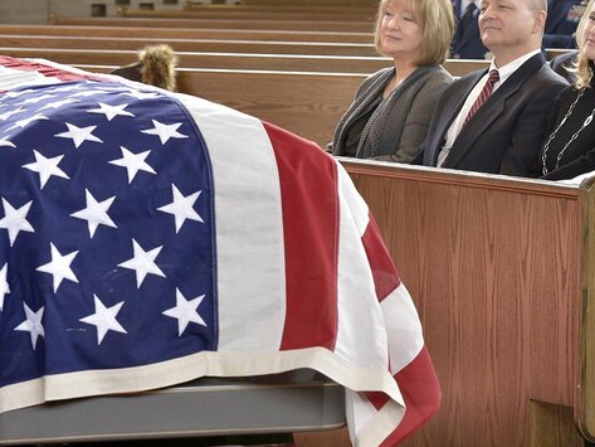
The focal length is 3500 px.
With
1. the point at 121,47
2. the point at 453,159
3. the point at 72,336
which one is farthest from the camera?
the point at 121,47

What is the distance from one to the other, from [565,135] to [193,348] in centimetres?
431

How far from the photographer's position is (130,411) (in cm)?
586

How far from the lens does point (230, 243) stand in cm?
590

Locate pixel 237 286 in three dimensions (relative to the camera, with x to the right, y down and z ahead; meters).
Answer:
(-0.10, 0.11, 5.90)

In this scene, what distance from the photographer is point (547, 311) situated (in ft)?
28.1

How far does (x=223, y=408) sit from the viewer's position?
597 centimetres

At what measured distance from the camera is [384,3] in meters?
10.9

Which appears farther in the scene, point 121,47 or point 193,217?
point 121,47

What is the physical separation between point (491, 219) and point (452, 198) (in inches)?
9.6

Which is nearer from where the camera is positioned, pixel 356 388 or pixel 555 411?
pixel 356 388

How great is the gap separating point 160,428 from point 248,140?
1.71ft

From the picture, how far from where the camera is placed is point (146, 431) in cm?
588

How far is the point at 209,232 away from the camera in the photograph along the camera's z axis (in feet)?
19.2

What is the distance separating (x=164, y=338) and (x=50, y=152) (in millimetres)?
357

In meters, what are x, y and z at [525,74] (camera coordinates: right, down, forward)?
(0.67, -0.44, 10.36)

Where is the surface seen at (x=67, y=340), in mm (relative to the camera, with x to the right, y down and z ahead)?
(-370, 188, 5652)

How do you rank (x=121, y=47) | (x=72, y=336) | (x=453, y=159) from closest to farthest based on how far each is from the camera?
(x=72, y=336)
(x=453, y=159)
(x=121, y=47)

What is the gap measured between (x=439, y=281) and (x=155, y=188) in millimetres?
3450

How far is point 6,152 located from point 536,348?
10.5 ft

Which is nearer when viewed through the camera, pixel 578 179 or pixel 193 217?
pixel 193 217

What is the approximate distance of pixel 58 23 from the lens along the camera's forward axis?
20.1 meters

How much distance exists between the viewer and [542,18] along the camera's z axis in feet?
34.5
